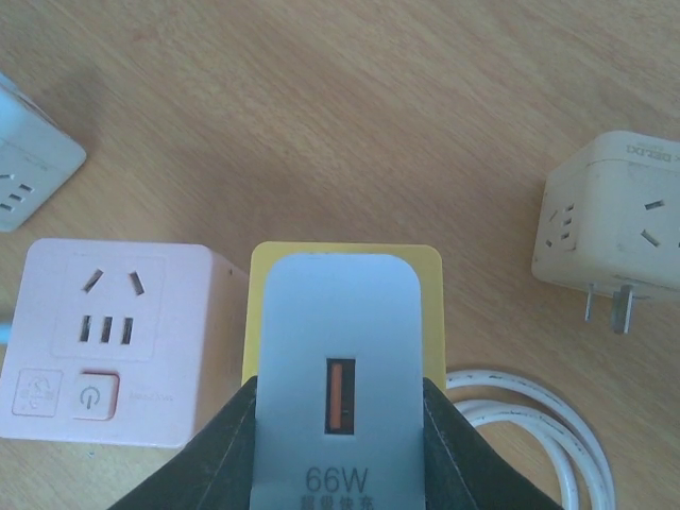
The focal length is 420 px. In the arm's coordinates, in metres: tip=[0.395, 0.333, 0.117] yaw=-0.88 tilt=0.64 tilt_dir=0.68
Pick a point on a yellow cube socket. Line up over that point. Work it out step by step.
Yellow cube socket: pixel (430, 266)
Spot straight below the gripper: (339, 399)
Error right in the image ≈ 0.028 m
Error up in the image ≈ 0.035 m
Image right, in the arm's axes = (cos(yaw), sin(yaw)) = (cos(-0.88), sin(-0.88)) = (0.637, -0.771)
Image up, in the arm's axes = (-sin(yaw), cos(yaw)) = (0.771, 0.637)
Move = error right × image right + error up × image up = 0.028 × (0.637, -0.771) + 0.035 × (0.771, 0.637) = (0.045, 0.001) m
New position = tip + move = (0.395, 0.333) + (0.045, 0.001) = (0.440, 0.334) m
Length of the move = √(0.045² + 0.001²) = 0.045 m
Lined up before the move (within 0.02 m)? 0.045 ≥ 0.02, so no
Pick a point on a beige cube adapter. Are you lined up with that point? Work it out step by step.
Beige cube adapter: pixel (616, 228)
Spot straight below the gripper: (339, 399)
Error right in the image ≈ 0.106 m
Error up in the image ≈ 0.054 m
Image right, in the arm's axes = (cos(yaw), sin(yaw)) = (cos(-0.88), sin(-0.88)) = (0.637, -0.771)
Image up, in the arm's axes = (-sin(yaw), cos(yaw)) = (0.771, 0.637)
Move = error right × image right + error up × image up = 0.106 × (0.637, -0.771) + 0.054 × (0.771, 0.637) = (0.109, -0.047) m
New position = tip + move = (0.395, 0.333) + (0.109, -0.047) = (0.504, 0.286) m
Length of the move = √(0.109² + (-0.047)²) = 0.119 m
Lined up (within 0.02 m)? 0.119 ≥ 0.02, so no
